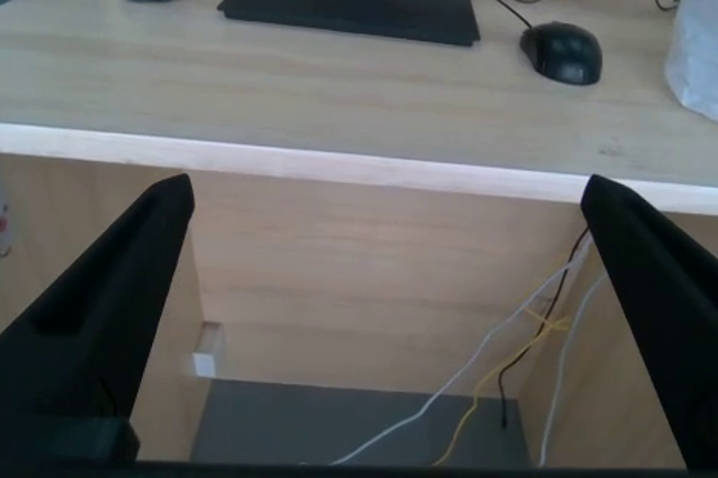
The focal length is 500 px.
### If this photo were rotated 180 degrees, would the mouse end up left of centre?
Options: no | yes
yes

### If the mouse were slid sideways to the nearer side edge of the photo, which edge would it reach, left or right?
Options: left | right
right

